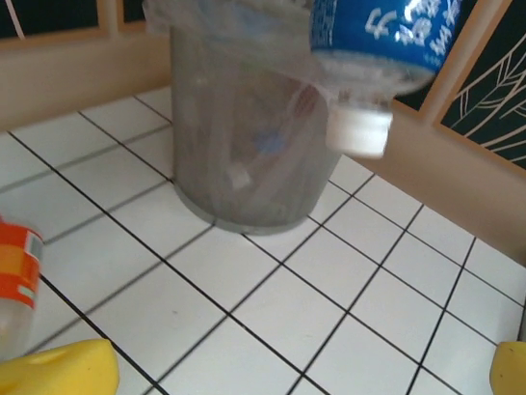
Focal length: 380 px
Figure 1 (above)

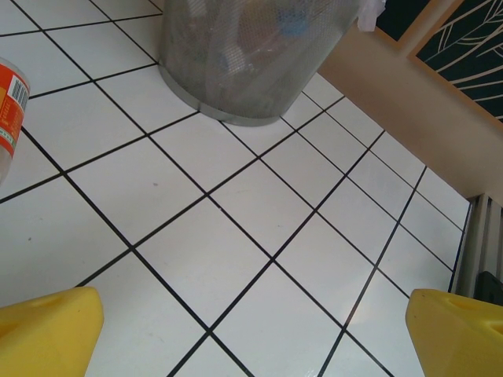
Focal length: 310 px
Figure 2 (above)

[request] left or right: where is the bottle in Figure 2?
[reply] left
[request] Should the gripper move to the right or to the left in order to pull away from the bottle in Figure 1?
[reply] left
